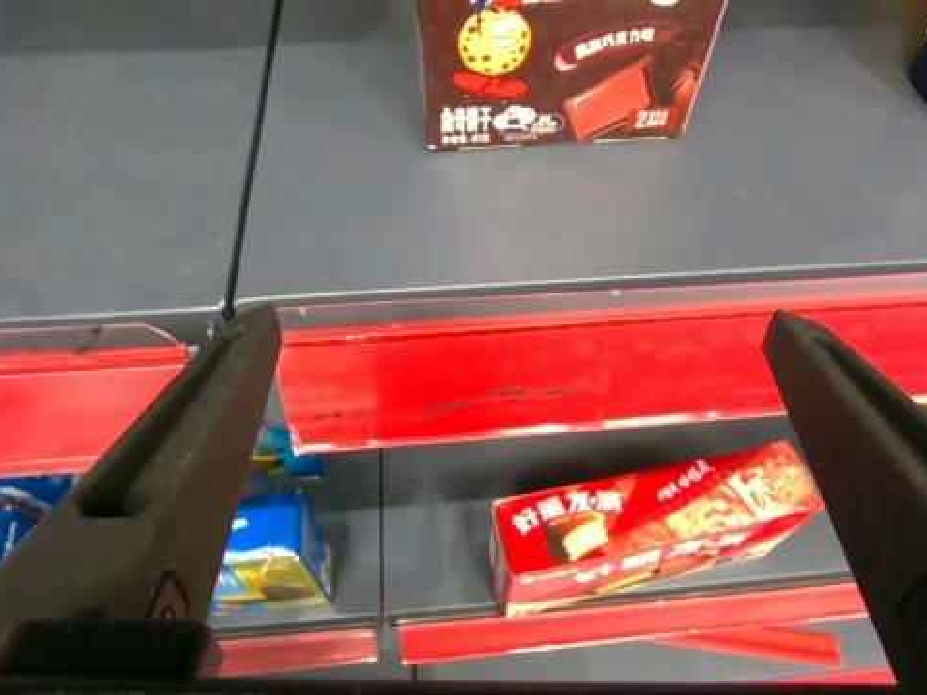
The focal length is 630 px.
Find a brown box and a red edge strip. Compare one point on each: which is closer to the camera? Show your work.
Brown box: at (551, 70), depth ≈ 19.2 cm
Red edge strip: at (439, 639), depth ≈ 50.6 cm
Depths: 19.2 < 50.6
Closer: brown box
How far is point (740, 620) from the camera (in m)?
0.516
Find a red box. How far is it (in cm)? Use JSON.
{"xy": [593, 537], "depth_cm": 44.1}
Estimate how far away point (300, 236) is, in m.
0.191
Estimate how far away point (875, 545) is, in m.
0.088
